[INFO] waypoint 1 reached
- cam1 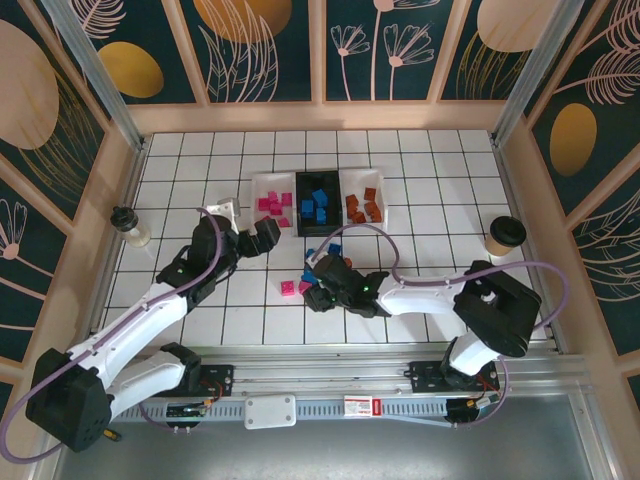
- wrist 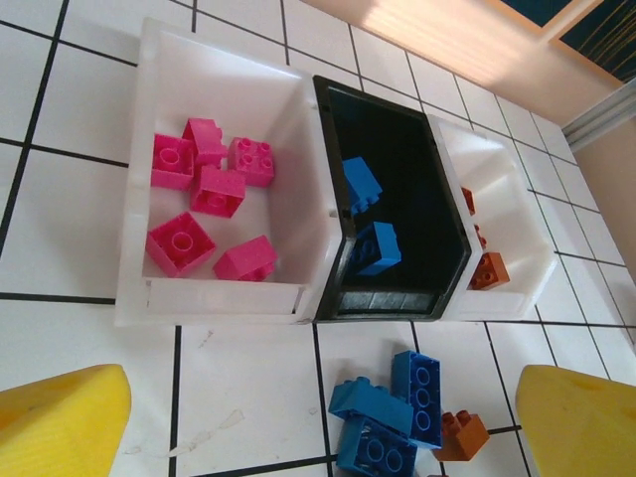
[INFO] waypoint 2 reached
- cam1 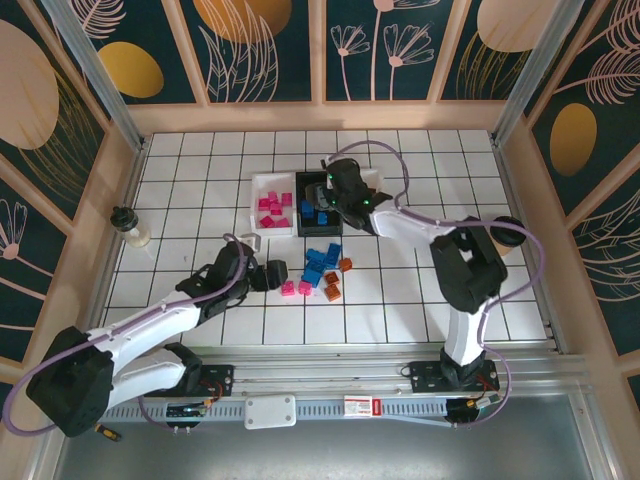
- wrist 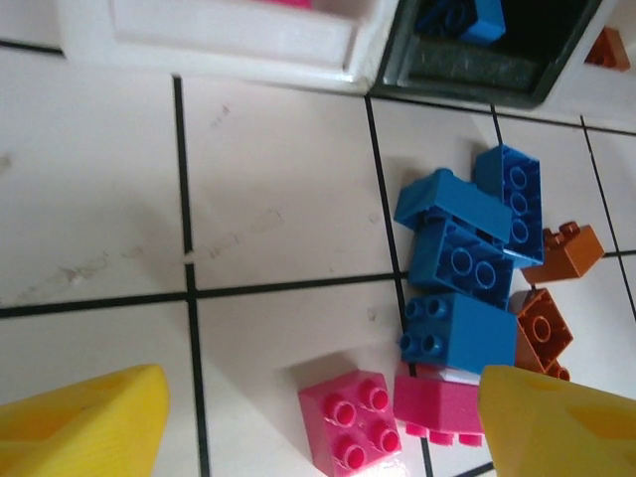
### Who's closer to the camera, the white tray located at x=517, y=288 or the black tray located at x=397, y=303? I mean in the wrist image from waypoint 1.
the black tray

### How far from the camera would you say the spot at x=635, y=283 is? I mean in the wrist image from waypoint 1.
0.637 meters

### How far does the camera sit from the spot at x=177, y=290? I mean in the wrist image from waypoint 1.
0.214 meters

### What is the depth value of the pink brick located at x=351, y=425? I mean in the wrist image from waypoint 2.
0.150 meters

